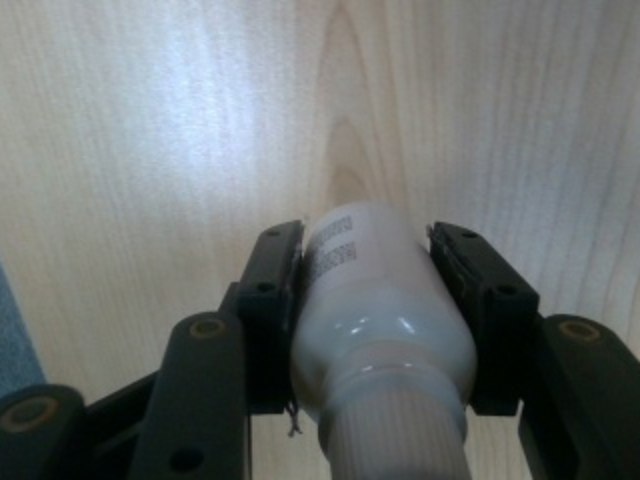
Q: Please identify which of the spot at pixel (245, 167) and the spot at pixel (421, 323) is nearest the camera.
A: The spot at pixel (421, 323)
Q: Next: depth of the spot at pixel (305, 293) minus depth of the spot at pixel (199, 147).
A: -2.1 in
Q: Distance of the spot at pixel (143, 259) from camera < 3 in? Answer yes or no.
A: No
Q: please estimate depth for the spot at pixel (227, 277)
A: 6.1 in
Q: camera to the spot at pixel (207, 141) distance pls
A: 5.3 in
